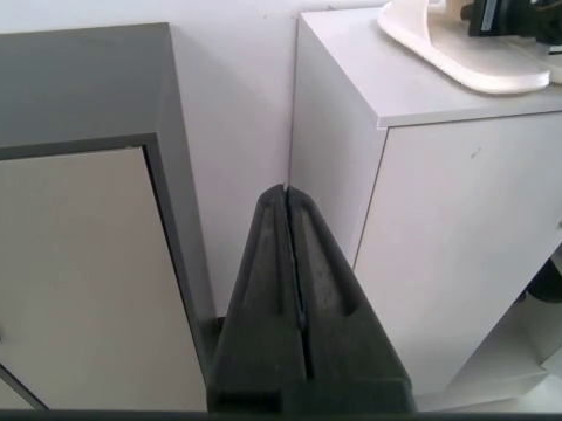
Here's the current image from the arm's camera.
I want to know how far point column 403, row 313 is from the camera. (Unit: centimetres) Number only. 56.1
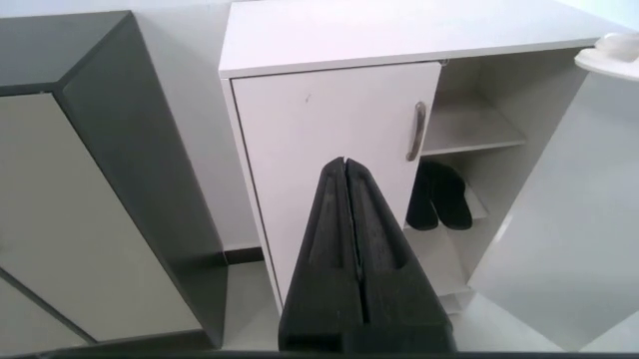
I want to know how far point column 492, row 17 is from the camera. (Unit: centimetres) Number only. 49.2
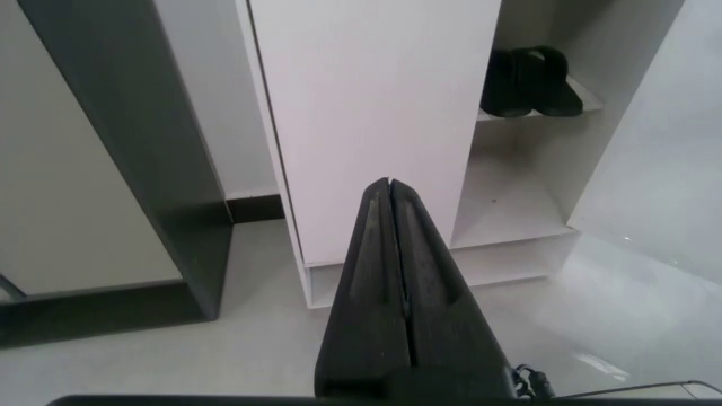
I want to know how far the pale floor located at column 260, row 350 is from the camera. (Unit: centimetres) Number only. 68.4
